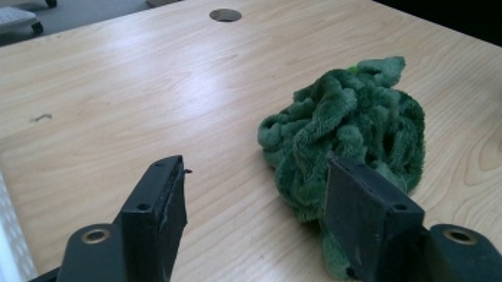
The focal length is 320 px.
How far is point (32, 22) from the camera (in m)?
1.487
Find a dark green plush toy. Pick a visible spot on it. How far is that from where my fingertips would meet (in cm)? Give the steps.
Where the fingertips would meet: pixel (249, 182), depth ≈ 11.4 cm
Dark green plush toy: pixel (353, 117), depth ≈ 18.4 cm
Ahead = object depth - fingertip depth = 18.4 - 11.4 = 7.0 cm
Right of the fingertips ≈ 6.7 cm
Down from the fingertips ≈ -3.3 cm
Distance = √(ahead² + right² + down²) = √(7.0² + 6.7² + (-3.3)²) = 10.2 cm
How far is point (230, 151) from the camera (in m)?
0.276
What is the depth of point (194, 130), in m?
0.293
